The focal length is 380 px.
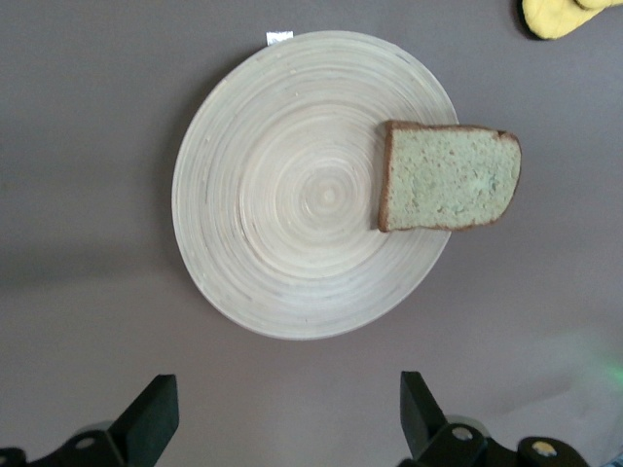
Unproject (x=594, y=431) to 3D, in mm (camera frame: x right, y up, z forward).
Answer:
(638, -442, 855)

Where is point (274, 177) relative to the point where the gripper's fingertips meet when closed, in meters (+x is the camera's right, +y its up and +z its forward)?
(-0.029, 0.120, 0.200)

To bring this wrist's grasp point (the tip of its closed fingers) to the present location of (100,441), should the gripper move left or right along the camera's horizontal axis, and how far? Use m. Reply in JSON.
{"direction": "left", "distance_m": 0.050}

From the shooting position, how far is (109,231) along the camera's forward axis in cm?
33.7

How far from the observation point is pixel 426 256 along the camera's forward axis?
43.8 centimetres

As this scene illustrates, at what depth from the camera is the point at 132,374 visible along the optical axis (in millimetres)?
391

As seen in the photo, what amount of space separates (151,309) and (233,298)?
8.4cm

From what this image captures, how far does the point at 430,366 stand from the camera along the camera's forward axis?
1.842ft

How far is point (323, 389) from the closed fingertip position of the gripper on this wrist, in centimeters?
36.3

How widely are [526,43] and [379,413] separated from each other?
520 millimetres

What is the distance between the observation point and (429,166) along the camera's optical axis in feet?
1.249

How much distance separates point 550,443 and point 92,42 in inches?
14.20

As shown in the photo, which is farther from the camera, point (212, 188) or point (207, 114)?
point (212, 188)

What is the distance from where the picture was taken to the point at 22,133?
289 millimetres

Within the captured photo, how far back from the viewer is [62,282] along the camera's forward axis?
336mm

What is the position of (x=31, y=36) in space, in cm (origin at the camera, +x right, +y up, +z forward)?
(-20.5, 14.6, 27.2)

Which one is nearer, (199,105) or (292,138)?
(199,105)

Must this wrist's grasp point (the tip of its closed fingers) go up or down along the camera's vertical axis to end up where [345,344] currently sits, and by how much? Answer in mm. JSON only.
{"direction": "down", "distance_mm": 76}

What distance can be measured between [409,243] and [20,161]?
1.231 ft

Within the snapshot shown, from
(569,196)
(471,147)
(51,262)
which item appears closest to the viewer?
(51,262)

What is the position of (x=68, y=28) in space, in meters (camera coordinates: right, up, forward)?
(-0.183, 0.156, 0.278)

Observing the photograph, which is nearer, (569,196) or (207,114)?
(207,114)

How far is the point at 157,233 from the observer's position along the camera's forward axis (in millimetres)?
354

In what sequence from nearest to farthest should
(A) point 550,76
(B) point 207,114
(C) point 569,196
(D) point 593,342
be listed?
(B) point 207,114 < (A) point 550,76 < (C) point 569,196 < (D) point 593,342

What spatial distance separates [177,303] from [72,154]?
16.7 centimetres

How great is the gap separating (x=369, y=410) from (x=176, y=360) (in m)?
0.292

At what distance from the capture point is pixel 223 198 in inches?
13.52
